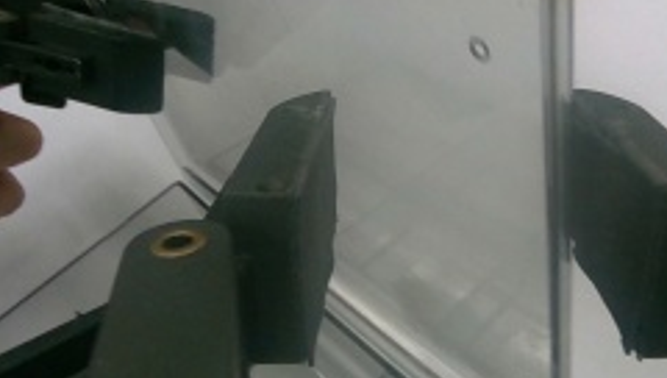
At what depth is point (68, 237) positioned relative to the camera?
328mm

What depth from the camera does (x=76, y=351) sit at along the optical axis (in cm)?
7.1

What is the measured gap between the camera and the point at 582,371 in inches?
7.66

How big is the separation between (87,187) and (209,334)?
321 millimetres

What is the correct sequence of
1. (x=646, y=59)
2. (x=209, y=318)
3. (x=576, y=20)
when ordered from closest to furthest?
(x=209, y=318) < (x=646, y=59) < (x=576, y=20)

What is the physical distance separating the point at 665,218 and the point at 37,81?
181 mm

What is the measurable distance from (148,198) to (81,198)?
44 mm

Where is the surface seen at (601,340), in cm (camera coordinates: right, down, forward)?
(9.1, 5.2, 19.9)

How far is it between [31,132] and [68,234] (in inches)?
3.60

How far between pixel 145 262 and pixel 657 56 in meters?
0.284

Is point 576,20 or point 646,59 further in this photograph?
point 576,20

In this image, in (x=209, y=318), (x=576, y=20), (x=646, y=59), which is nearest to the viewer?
(x=209, y=318)

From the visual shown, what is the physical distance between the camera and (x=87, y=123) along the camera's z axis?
1.306 ft

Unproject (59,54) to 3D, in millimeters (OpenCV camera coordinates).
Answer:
(-79, -39, 182)

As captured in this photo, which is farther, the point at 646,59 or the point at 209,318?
the point at 646,59

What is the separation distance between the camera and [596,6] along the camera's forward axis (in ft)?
1.035

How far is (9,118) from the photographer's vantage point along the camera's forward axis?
0.814 feet

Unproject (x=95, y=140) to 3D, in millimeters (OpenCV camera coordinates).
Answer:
(-142, -30, 382)

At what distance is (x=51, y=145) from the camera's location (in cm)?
39.4

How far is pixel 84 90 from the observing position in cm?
18.7

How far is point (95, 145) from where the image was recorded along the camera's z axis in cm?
37.9
